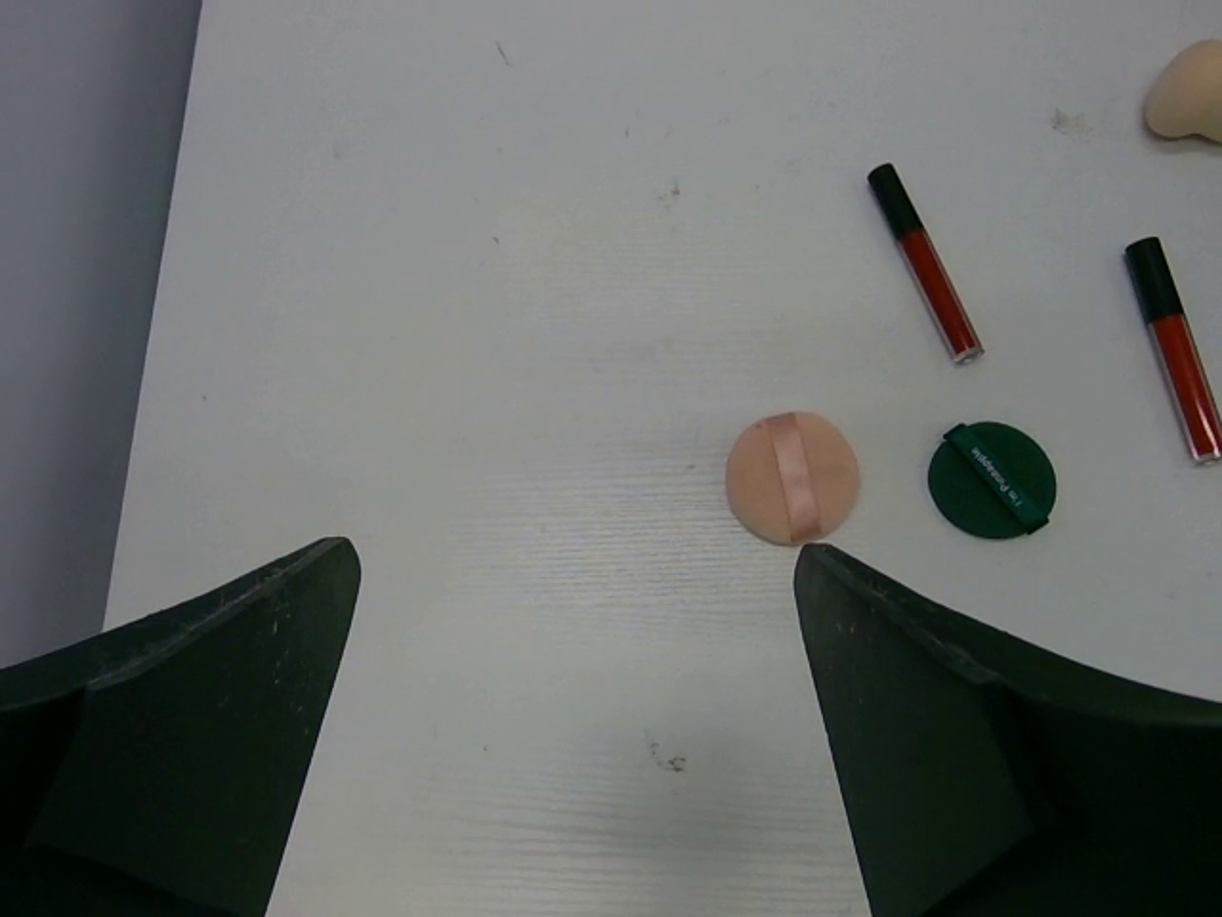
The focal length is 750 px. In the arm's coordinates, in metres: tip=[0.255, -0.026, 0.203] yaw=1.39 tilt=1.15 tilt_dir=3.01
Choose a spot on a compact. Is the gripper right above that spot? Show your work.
Compact: pixel (793, 476)
Where the gripper would land: (643, 621)
Offset right in the image ≈ 0.067 m
Offset up in the image ≈ 0.061 m
Image right, in the arm's axes = (cos(yaw), sin(yaw)) = (cos(1.39), sin(1.39)) = (0.180, 0.984)
Image up, in the arm's axes = (-sin(yaw), cos(yaw)) = (-0.984, 0.180)
Move = offset right × image right + offset up × image up = 0.067 × (0.180, 0.984) + 0.061 × (-0.984, 0.180) = (-0.048, 0.077) m
Goal = tip + move = (0.255, -0.026) + (-0.048, 0.077) = (0.207, 0.051) m
Length of the move = √((-0.048)² + 0.077²) = 0.091 m
Lined up (within 0.02 m)? 0.091 ≥ 0.02, so no
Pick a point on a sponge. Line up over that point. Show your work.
Sponge: pixel (1188, 92)
Where the gripper would land: (643, 621)
Offset right in the image ≈ 0.246 m
Offset up in the image ≈ 0.225 m
Image right, in the arm's axes = (cos(yaw), sin(yaw)) = (cos(1.39), sin(1.39)) = (0.180, 0.984)
Image up, in the arm's axes = (-sin(yaw), cos(yaw)) = (-0.984, 0.180)
Move = offset right × image right + offset up × image up = 0.246 × (0.180, 0.984) + 0.225 × (-0.984, 0.180) = (-0.177, 0.283) m
Goal = tip + move = (0.255, -0.026) + (-0.177, 0.283) = (0.078, 0.257) m
Length of the move = √((-0.177)² + 0.283²) = 0.334 m
Lined up before the move (within 0.02 m)? 0.334 ≥ 0.02, so no
